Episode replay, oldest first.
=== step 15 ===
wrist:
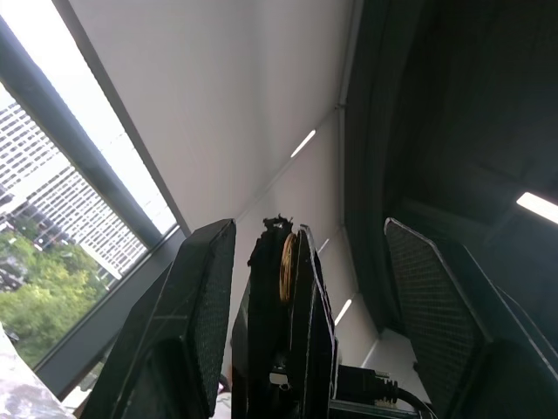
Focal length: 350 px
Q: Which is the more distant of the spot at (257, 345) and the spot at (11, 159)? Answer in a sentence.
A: From the camera's viewpoint, the farther of the spot at (257, 345) and the spot at (11, 159) is the spot at (11, 159).
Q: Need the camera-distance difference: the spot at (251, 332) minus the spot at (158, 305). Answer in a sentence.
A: With the spot at (158, 305) set to zero depth, the spot at (251, 332) sits at 4.5 centimetres.
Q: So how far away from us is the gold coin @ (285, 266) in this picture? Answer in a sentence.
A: Judging by eye, the gold coin @ (285, 266) is 11.3 centimetres from the camera.
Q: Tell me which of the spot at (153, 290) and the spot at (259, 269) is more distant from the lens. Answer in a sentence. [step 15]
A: Of the two, the spot at (153, 290) and the spot at (259, 269), the farther is the spot at (259, 269).
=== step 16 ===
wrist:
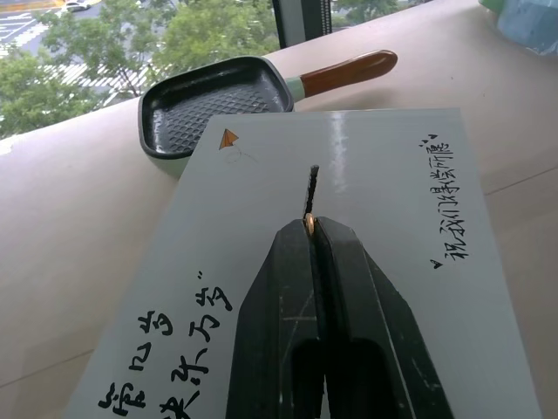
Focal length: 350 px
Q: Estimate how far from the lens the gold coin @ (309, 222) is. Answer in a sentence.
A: The distance between the lens and the gold coin @ (309, 222) is 9.5 centimetres.
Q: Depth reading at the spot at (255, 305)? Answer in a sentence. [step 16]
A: The z-distance from the camera to the spot at (255, 305) is 6.6 centimetres.
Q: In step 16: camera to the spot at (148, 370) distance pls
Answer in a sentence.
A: The spot at (148, 370) appears at a camera distance of 9.8 centimetres.
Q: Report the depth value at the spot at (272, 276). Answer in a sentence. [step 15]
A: The spot at (272, 276) lies at roughly 11.3 centimetres from the camera.
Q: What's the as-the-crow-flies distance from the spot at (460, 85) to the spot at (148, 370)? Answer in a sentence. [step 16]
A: The spot at (148, 370) lies at a distance from the spot at (460, 85) of about 43.1 centimetres.
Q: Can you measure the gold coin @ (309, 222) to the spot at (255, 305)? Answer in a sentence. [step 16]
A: From the gold coin @ (309, 222) to the spot at (255, 305) it is 3.6 centimetres.
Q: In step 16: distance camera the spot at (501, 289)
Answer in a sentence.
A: From where the picture was taken, the spot at (501, 289) is about 10.3 centimetres away.
